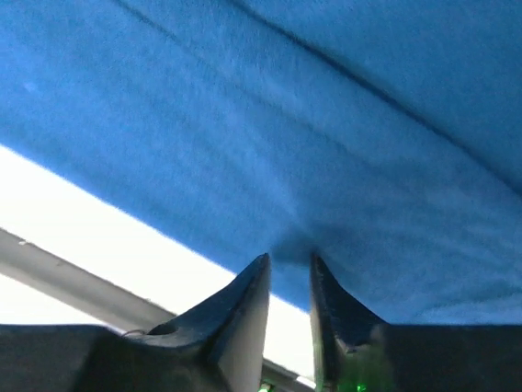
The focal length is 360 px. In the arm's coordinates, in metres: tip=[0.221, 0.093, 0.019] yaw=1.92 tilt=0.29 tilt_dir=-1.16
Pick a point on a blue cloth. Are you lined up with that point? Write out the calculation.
Blue cloth: at (402, 140)
Going straight down, the gripper lands at: (292, 252)
Gap right in the image ≈ 0.031 m
Gap up in the image ≈ 0.063 m
Image right, in the arm's axes = (cos(yaw), sin(yaw)) = (cos(1.92), sin(1.92)) = (-0.342, 0.940)
Image up, in the arm's axes = (-sin(yaw), cos(yaw)) = (-0.940, -0.342)
Move = gap right × image right + gap up × image up = 0.031 × (-0.342, 0.940) + 0.063 × (-0.940, -0.342) = (-0.070, 0.008) m
Target = tip + move = (0.221, 0.093) + (-0.070, 0.008) = (0.151, 0.101) m
Length of the move = √((-0.070)² + 0.008²) = 0.070 m
Lined up (within 0.02 m)? 0.070 ≥ 0.02, so no
